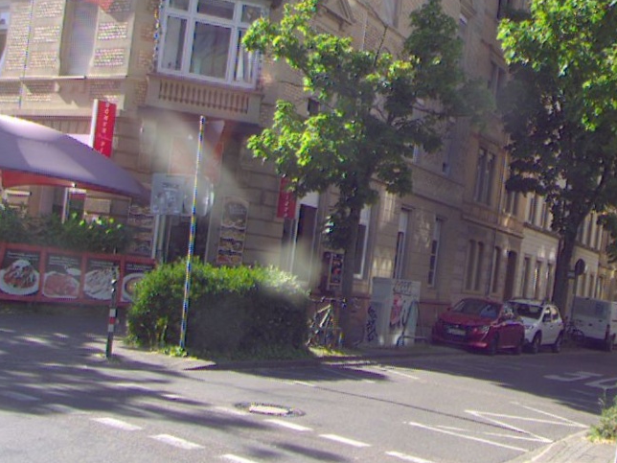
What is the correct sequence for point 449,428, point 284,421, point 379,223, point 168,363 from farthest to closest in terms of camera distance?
point 379,223
point 168,363
point 449,428
point 284,421

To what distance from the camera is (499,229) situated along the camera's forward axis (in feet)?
128

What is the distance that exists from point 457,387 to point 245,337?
11.7 feet

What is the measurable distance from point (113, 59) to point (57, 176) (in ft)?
15.0

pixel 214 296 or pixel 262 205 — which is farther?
pixel 262 205

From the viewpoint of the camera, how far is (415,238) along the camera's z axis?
1252 inches

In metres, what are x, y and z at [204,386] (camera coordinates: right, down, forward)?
(-1.26, 1.84, 11.71)

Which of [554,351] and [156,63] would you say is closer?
[156,63]

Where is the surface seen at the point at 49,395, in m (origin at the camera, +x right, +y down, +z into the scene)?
(-2.56, 1.57, 9.63)

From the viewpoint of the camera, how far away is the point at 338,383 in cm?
1366

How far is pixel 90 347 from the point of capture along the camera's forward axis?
14.2 m

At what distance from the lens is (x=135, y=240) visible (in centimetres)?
2269

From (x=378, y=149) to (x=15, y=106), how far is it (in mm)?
11310

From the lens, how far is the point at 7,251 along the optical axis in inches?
681

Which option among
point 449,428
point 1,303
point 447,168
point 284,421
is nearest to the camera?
point 284,421

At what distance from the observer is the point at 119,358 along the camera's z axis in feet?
43.6

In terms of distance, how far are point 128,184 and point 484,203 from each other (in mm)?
20099

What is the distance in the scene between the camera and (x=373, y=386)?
1399 cm

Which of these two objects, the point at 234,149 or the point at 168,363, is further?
the point at 234,149

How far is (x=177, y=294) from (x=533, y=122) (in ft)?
60.1

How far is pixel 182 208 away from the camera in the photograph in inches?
565

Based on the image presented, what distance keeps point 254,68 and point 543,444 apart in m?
14.0

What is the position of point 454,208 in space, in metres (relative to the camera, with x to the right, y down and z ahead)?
(5.39, -0.82, 34.43)
